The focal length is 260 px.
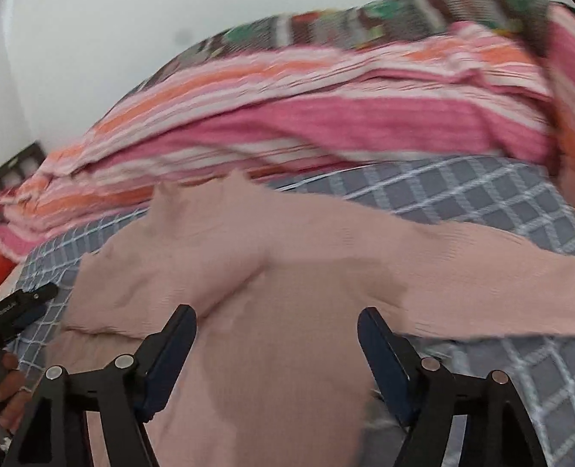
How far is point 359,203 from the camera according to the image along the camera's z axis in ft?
0.892

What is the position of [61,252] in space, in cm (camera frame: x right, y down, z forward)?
(-44.2, 3.4, 37.6)

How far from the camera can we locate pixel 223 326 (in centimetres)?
18.9

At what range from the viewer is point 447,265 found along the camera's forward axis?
0.170 m

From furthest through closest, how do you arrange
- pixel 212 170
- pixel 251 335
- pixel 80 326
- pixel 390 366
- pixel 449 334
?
pixel 212 170
pixel 80 326
pixel 251 335
pixel 449 334
pixel 390 366

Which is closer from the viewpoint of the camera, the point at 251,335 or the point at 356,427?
the point at 356,427

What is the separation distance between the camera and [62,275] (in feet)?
1.056

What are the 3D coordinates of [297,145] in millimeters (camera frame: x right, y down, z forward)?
(14, -112, 322)

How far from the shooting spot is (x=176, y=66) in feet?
1.351

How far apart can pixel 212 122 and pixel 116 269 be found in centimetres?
23.6

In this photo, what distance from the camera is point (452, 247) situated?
17.5 cm

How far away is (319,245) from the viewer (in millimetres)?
241

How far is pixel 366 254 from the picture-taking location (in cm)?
21.8

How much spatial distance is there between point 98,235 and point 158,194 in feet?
0.536

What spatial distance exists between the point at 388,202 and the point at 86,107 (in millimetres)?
932

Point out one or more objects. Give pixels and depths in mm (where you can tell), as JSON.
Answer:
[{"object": "dark slatted headboard", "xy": [29, 154]}, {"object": "sweater", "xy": [272, 292], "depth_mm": 209}]

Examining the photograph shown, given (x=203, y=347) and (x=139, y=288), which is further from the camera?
(x=139, y=288)

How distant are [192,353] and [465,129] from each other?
0.377m
